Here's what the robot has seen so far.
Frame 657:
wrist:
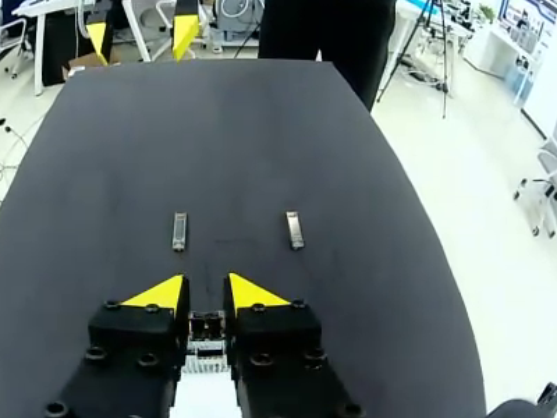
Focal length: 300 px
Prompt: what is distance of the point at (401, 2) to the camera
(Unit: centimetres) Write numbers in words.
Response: One hundred ninety-four centimetres.

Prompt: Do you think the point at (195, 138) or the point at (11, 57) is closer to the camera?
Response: The point at (195, 138).

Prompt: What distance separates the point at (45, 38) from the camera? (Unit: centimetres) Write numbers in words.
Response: One hundred thirty-nine centimetres.

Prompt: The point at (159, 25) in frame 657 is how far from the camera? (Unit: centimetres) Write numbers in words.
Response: One hundred ninety-two centimetres.

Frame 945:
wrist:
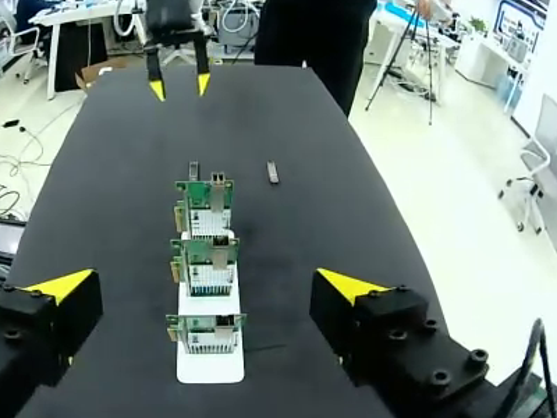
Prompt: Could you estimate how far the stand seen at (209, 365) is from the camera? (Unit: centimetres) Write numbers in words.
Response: Thirty-two centimetres.

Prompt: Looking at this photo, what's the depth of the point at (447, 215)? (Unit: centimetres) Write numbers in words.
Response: One hundred seventy centimetres.

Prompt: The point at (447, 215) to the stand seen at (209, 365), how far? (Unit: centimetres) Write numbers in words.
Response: One hundred eighty-two centimetres.

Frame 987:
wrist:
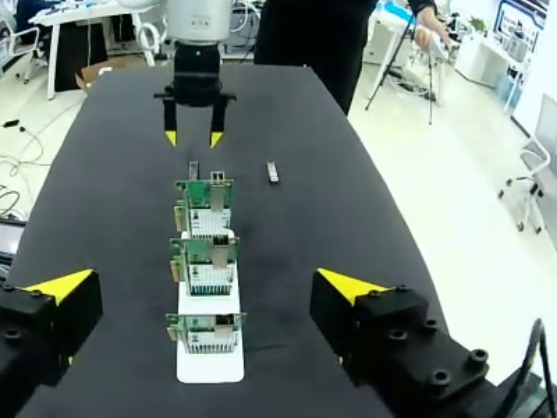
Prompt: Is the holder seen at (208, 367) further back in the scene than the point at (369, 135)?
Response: No.

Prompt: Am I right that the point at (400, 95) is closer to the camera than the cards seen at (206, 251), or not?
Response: No.

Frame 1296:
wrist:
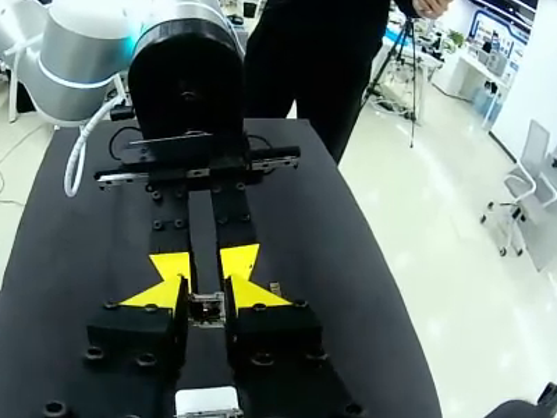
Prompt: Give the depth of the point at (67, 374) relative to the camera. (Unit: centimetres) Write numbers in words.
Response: Twenty-eight centimetres.

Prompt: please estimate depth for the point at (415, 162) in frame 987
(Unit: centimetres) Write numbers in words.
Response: One hundred ninety-nine centimetres.

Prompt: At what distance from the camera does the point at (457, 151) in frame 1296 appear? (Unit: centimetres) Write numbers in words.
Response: Two hundred sixty-seven centimetres.

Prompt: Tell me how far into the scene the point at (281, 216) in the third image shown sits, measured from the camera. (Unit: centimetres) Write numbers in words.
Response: Forty-eight centimetres.

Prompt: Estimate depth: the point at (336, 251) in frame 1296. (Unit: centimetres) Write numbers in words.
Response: Fifty-two centimetres.

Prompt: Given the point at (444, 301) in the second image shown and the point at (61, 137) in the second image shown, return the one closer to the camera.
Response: The point at (444, 301) in the second image shown.

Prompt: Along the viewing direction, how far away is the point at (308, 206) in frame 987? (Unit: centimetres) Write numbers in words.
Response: Fifty centimetres.

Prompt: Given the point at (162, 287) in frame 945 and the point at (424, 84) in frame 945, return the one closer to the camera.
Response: The point at (162, 287) in frame 945.

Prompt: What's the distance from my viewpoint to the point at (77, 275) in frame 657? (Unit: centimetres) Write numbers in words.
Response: Twenty-nine centimetres.

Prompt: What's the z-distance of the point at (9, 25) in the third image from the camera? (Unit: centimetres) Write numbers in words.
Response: One hundred fifty-six centimetres.

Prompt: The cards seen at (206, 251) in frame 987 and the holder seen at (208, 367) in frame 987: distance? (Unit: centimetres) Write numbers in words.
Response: Sixteen centimetres.

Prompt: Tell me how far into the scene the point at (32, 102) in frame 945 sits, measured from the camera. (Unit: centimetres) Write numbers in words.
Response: One hundred seventy-five centimetres.

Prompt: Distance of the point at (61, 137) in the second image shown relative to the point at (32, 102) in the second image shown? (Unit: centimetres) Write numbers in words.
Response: Seventy-eight centimetres.

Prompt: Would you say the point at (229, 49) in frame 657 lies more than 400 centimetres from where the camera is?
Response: No.

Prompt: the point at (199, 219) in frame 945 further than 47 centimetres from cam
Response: No.

